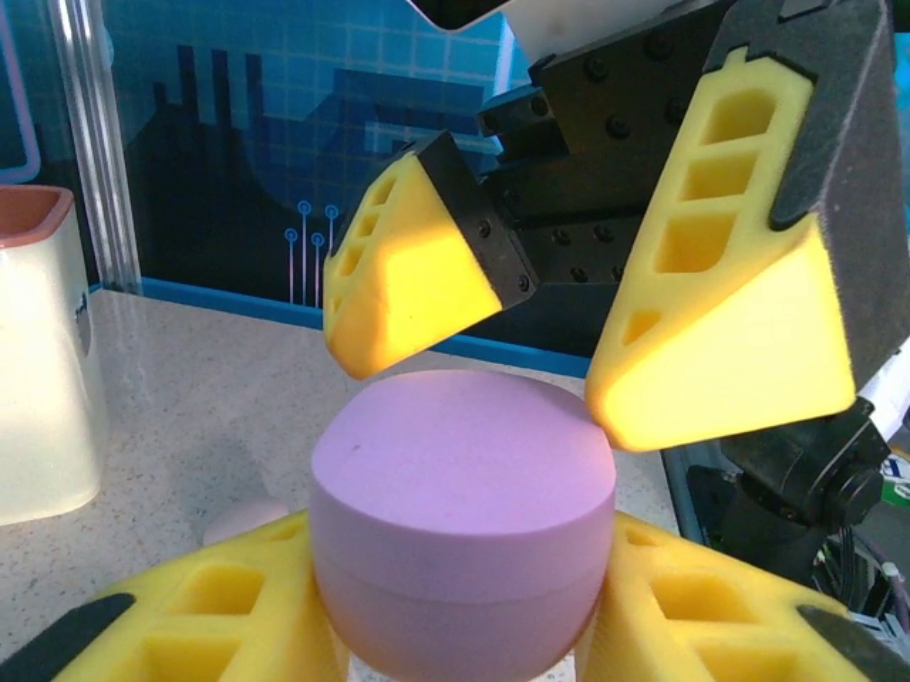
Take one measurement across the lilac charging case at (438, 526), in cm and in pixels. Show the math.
Actual size ≈ 3.5 cm
Edge pixels: (310, 526), (612, 526)
Size in pixels = 612 - 310 = 302 px
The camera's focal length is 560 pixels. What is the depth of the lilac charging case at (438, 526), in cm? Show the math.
Depth = focal length * actual size / size in pixels = 560 * 3.5 / 302 = 6.5 cm
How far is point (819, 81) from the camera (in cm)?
7.7
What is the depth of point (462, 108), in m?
0.62
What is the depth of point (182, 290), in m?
0.78
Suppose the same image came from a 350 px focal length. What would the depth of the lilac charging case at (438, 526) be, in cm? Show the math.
Depth = focal length * actual size / size in pixels = 350 * 3.5 / 302 = 4.1 cm
